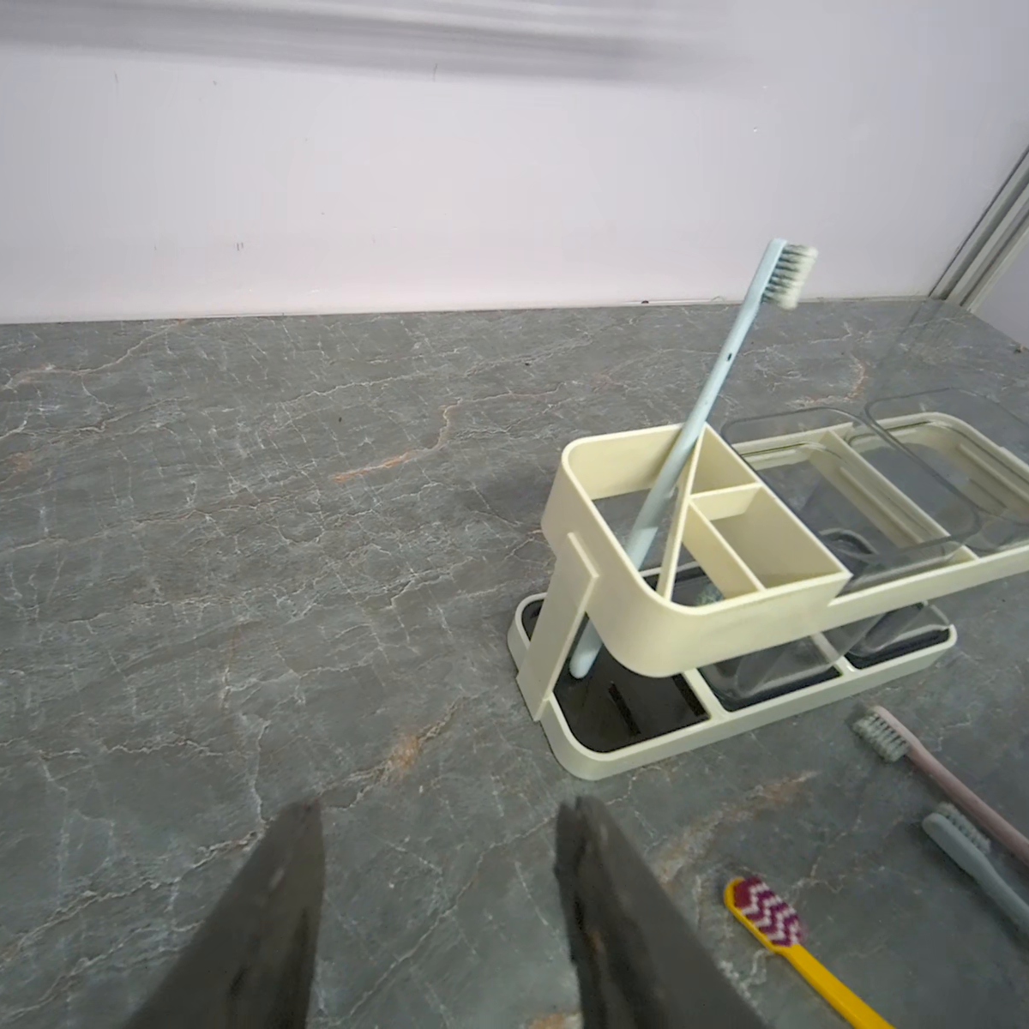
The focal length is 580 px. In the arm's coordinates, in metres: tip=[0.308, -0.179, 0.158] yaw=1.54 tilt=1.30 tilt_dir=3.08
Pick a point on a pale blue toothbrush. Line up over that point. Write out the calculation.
Pale blue toothbrush: at (701, 418)
Where the gripper would land: (386, 1007)
Offset right in the picture ≈ 0.109 m
Offset up in the picture ≈ 0.155 m
Picture right, in the arm's axes = (cos(yaw), sin(yaw)) = (cos(1.54), sin(1.54)) = (0.031, 1.000)
Picture up, in the arm's axes = (-sin(yaw), cos(yaw)) = (-1.000, 0.031)
Move = offset right · picture right + offset up · picture up = 0.109 · (0.031, 1.000) + 0.155 · (-1.000, 0.031) = (-0.152, 0.114) m
New position = tip + move = (0.308, -0.179) + (-0.152, 0.114) = (0.156, -0.065) m
Length of the move = √((-0.152)² + 0.114²) = 0.190 m
Lined up before moving (within 0.02 m)? 0.190 ≥ 0.02, so no
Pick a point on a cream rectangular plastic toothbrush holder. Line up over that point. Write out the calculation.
Cream rectangular plastic toothbrush holder: at (749, 615)
Where the gripper would land: (386, 1007)
Offset right in the picture ≈ 0.105 m
Offset up in the picture ≈ 0.077 m
Picture right, in the arm's axes = (cos(yaw), sin(yaw)) = (cos(1.54), sin(1.54)) = (0.031, 1.000)
Picture up, in the arm's axes = (-sin(yaw), cos(yaw)) = (-1.000, 0.031)
Move = offset right · picture right + offset up · picture up = 0.105 · (0.031, 1.000) + 0.077 · (-1.000, 0.031) = (-0.074, 0.107) m
New position = tip + move = (0.308, -0.179) + (-0.074, 0.107) = (0.234, -0.072) m
Length of the move = √((-0.074)² + 0.107²) = 0.130 m
Lined up before moving (within 0.02 m)? 0.130 ≥ 0.02, so no
